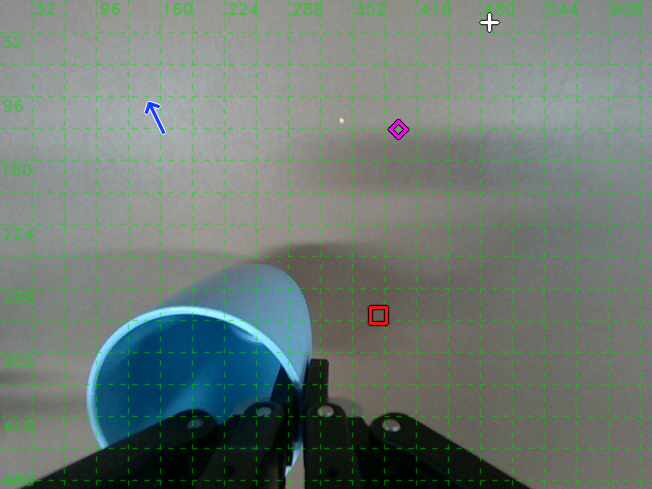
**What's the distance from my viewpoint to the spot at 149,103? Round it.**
Around 9 in.

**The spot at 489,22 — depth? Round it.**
8 in from the camera.

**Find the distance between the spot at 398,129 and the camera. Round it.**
9 in.

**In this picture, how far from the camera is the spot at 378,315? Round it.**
Somewhere near 10 in.

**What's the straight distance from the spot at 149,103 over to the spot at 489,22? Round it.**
Looks like 8 in.

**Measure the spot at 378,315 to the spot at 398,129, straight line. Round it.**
~5 in

